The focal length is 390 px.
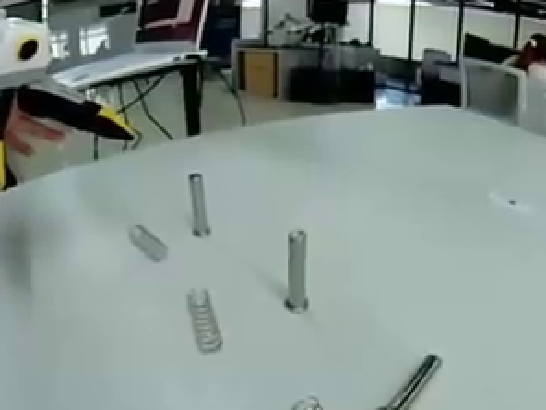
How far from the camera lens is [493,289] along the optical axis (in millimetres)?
278

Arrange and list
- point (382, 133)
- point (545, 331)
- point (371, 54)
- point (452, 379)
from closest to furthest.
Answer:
1. point (452, 379)
2. point (545, 331)
3. point (382, 133)
4. point (371, 54)

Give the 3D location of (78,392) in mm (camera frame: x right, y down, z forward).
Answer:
(-117, 106, 192)

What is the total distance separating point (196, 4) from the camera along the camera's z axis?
668 millimetres

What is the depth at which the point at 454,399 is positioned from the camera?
0.184 metres

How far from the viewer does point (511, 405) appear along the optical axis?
17.5cm

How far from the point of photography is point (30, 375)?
20.0 cm

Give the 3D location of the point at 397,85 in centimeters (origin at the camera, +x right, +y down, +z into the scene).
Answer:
(171.3, -172.7, 514.7)

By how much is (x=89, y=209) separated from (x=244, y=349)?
0.301 m

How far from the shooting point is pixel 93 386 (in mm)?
196

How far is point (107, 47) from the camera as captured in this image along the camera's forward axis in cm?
463.0

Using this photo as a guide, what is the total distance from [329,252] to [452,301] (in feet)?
0.371

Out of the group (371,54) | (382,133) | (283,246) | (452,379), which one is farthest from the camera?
(371,54)

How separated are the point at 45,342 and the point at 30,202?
1.040ft

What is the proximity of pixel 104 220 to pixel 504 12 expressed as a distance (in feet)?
18.739

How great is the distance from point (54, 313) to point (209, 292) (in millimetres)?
125

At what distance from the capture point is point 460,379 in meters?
0.197

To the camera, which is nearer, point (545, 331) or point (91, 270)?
point (545, 331)

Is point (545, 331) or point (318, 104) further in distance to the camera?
point (318, 104)

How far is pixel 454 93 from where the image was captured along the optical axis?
423.4 cm

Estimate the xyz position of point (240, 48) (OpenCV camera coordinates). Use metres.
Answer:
(-0.435, -2.186, 5.129)

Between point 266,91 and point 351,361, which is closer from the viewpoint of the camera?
point 351,361

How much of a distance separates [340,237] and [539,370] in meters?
0.208
